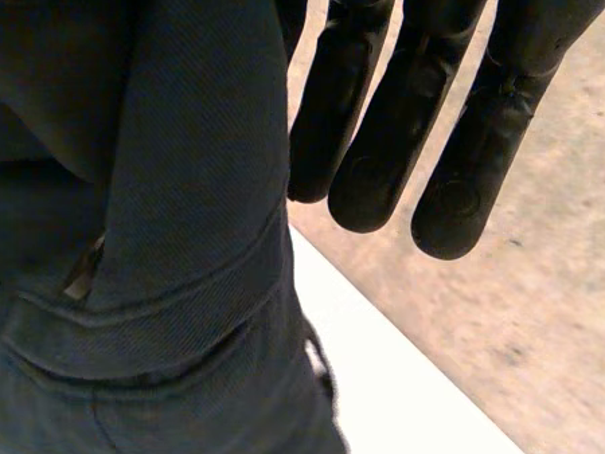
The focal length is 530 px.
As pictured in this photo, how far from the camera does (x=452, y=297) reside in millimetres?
617

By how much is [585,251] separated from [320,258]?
30.3cm

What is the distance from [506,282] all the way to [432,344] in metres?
0.112

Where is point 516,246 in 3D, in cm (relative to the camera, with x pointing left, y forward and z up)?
(-23.2, 58.2, -2.2)

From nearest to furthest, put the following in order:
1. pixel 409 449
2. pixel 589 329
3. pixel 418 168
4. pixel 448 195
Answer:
pixel 448 195
pixel 409 449
pixel 589 329
pixel 418 168

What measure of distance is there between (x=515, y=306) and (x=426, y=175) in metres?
0.180

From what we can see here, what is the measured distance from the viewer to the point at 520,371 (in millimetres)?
575

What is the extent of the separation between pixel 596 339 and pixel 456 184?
19.99 inches

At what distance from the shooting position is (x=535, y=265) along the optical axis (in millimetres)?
571

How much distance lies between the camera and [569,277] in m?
0.554

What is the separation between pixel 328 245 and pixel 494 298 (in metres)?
0.218

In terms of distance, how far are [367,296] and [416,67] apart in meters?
0.561

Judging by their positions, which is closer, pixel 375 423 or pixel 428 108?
pixel 428 108

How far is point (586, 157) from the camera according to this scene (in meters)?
0.549

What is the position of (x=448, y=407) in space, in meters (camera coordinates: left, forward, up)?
(-0.151, 0.549, -0.188)

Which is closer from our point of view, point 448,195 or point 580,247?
point 448,195

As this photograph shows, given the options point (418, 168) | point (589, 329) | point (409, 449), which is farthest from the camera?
point (418, 168)

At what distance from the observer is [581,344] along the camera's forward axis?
545mm

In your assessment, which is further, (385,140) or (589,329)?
(589,329)

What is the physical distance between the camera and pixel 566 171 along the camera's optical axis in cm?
55.8

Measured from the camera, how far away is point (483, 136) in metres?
0.121

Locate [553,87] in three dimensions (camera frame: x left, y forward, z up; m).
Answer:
(-0.263, 0.568, 0.146)

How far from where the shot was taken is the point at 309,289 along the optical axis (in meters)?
0.590
